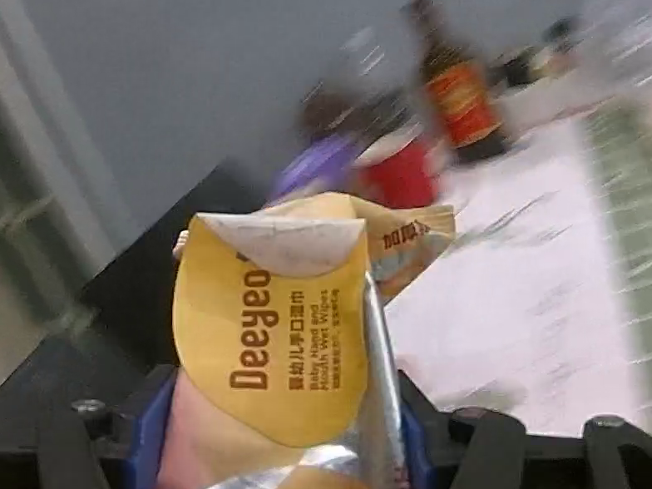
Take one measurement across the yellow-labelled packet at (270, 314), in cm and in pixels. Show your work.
Real size ≈ 4.3 cm
Edges: (268, 438), (272, 225)
Size in pixels = sqrt((272 - 268)^2 + (438 - 225)^2) = 213 px
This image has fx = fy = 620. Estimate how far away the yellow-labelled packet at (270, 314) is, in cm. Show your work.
Distance = focal length * real size / size in pixels = 620 * 4.3 / 213 = 12.5 cm
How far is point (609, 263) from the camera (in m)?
0.507
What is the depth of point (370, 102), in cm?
103.1
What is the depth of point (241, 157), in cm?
119.6
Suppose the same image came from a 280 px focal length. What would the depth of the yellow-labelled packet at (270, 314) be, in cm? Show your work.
Distance = focal length * real size / size in pixels = 280 * 4.3 / 213 = 5.7 cm
